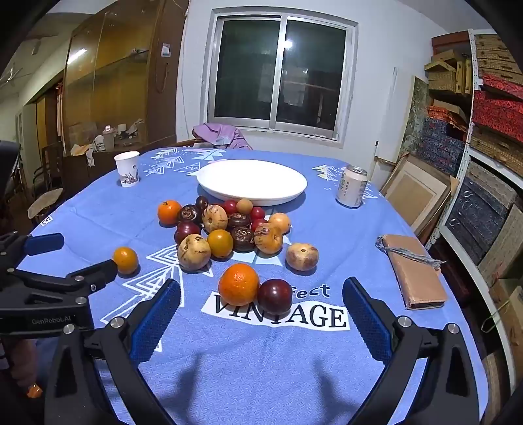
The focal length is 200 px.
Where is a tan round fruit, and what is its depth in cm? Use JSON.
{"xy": [193, 250], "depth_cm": 23.5}
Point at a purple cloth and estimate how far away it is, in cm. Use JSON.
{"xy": [224, 136], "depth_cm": 122.0}
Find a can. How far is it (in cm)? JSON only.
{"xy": [353, 183], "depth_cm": 42.0}
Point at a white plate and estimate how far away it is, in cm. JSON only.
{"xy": [267, 183], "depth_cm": 49.9}
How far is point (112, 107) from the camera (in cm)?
105.8
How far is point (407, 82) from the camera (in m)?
0.98
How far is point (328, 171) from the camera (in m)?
0.63
